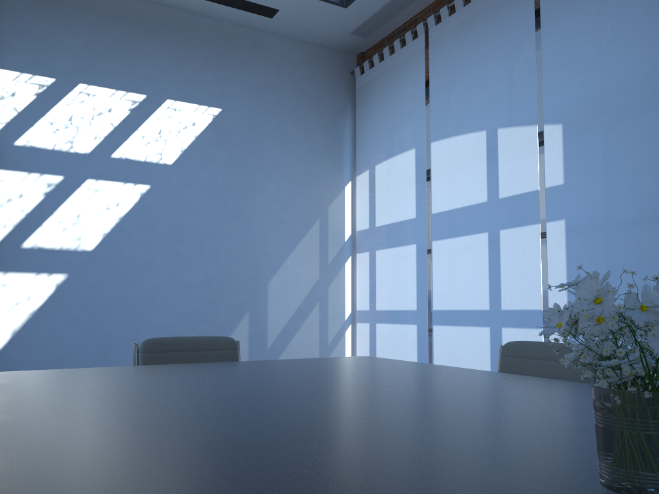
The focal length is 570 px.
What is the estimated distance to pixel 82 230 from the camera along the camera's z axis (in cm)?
501

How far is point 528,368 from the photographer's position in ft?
8.15

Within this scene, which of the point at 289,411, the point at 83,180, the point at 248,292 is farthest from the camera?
the point at 248,292

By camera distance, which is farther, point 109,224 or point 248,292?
point 248,292

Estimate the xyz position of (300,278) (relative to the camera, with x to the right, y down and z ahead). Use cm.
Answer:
(-31, 9, 603)

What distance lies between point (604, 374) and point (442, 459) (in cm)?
29

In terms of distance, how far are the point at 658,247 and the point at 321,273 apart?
3462 mm

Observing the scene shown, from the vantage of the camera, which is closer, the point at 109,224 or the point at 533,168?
the point at 533,168

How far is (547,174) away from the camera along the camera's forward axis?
13.4 ft

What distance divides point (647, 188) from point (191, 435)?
328cm

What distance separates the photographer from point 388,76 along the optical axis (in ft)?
19.2

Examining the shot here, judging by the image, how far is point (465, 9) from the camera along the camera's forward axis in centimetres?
488

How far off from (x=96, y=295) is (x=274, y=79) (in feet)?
9.38

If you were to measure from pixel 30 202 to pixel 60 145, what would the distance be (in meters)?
0.56

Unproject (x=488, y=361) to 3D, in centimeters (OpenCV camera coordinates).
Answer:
(126, 73, 450)

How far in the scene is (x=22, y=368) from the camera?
4.71 m

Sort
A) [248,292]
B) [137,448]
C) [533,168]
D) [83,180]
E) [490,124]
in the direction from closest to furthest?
[137,448], [533,168], [490,124], [83,180], [248,292]

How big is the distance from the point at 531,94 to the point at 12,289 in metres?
4.39

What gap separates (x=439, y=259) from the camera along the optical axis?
16.6ft

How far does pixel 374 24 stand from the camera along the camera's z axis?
584 cm

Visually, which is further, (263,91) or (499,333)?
(263,91)

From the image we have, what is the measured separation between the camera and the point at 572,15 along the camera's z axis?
3.94 meters

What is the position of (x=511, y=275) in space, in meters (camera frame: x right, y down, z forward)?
(1.38, 0.04, 4.33)
